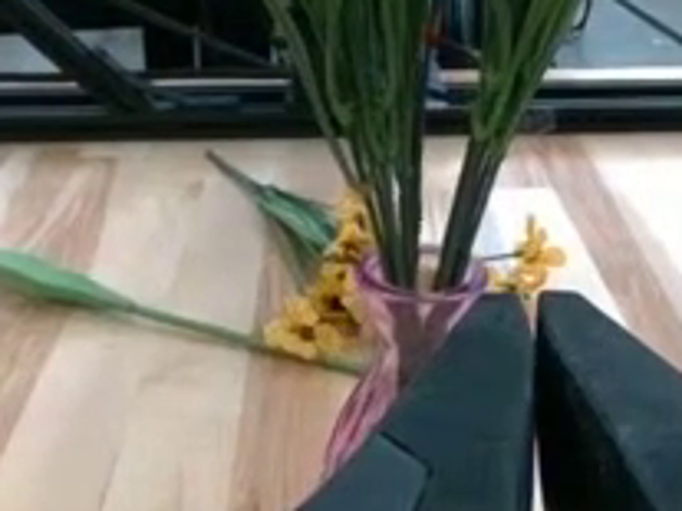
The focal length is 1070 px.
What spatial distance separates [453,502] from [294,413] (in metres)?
0.388

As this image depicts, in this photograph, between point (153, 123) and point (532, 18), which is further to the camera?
point (153, 123)

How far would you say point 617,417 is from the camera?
0.076 metres

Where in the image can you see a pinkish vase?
(413, 347)

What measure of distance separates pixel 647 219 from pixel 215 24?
1.863ft

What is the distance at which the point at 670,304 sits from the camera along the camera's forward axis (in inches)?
20.72

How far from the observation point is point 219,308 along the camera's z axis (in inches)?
21.00

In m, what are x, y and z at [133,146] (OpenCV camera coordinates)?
(-0.145, -0.078, 0.765)

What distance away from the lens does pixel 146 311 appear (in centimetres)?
52.6

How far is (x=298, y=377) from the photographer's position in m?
0.473

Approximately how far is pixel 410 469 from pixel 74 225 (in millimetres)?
587

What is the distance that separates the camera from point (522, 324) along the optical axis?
3.71 inches

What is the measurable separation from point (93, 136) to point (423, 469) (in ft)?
2.430

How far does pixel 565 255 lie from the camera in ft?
1.908

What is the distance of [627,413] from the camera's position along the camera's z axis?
0.076 meters

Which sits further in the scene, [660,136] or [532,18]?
[660,136]

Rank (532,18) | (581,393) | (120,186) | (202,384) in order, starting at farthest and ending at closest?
(120,186) → (202,384) → (532,18) → (581,393)

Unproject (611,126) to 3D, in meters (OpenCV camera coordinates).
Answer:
(0.204, -0.097, 0.787)
